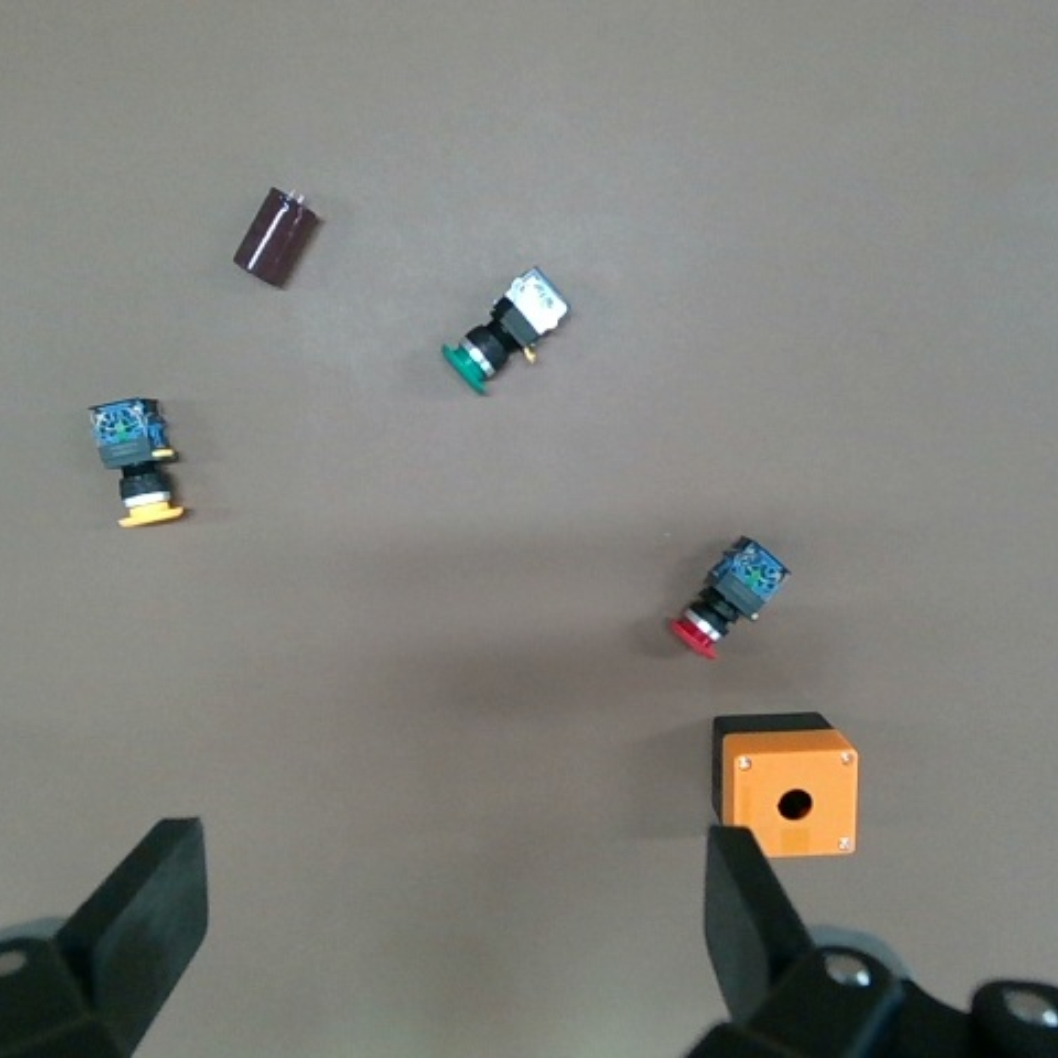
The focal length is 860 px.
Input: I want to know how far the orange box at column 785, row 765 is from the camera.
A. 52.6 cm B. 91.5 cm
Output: A. 52.6 cm
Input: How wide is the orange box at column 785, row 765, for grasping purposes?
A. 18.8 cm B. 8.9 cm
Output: B. 8.9 cm
